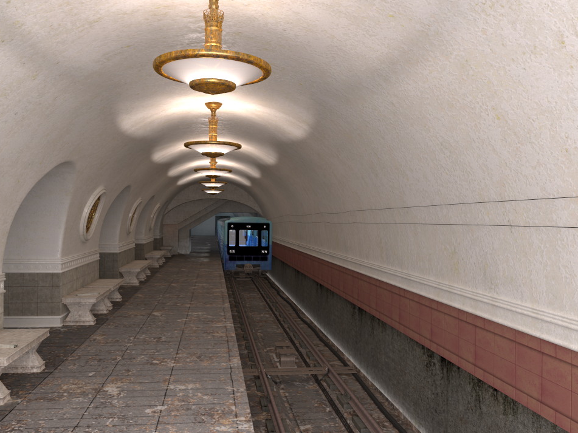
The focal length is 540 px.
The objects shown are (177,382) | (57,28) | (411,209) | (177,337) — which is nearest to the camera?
(57,28)

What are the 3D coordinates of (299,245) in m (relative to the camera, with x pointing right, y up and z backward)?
(0.36, -0.94, -17.63)

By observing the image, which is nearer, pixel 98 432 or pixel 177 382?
pixel 98 432

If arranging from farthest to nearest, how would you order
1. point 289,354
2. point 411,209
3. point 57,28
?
point 289,354
point 411,209
point 57,28

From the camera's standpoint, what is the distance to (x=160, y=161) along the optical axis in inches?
590

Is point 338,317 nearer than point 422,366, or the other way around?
point 422,366

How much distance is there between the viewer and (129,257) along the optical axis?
58.5 ft

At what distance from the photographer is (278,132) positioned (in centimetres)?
1077

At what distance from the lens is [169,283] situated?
53.9 ft

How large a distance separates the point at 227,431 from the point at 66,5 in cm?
397

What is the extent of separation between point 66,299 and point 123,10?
646cm

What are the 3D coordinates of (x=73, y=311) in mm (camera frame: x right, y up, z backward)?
(-3970, -1761, -9885)

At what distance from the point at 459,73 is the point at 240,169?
1576 centimetres

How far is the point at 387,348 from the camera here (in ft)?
30.0

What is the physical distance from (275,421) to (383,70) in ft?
16.7

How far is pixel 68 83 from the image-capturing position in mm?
5950

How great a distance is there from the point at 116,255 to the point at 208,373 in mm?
9694

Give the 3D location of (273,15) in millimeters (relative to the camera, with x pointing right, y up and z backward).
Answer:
(-148, 1954, -5251)

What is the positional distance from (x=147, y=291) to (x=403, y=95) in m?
10.8

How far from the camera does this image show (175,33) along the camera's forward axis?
5781 millimetres

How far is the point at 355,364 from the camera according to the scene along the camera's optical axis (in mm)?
11152

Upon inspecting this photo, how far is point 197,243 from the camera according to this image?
44.3 meters

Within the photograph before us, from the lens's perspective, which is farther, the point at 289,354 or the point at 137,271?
the point at 137,271
